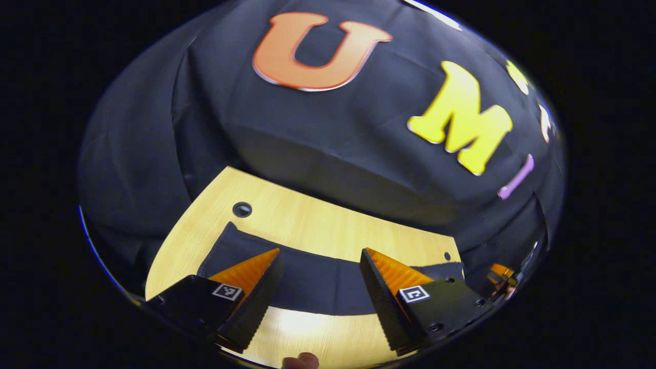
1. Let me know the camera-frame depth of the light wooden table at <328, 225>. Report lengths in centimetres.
48.0
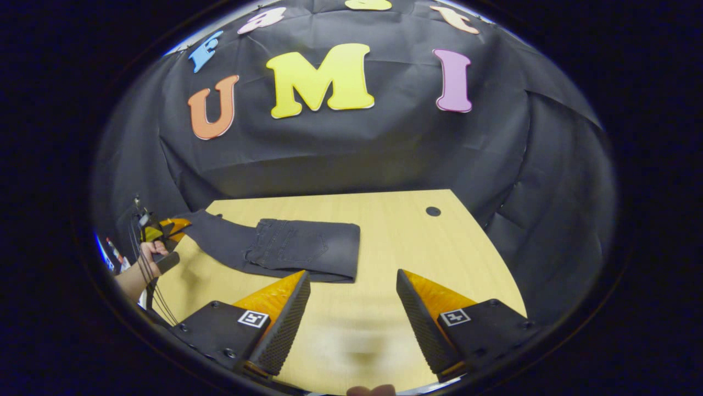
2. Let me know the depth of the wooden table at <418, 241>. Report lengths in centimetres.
47.3
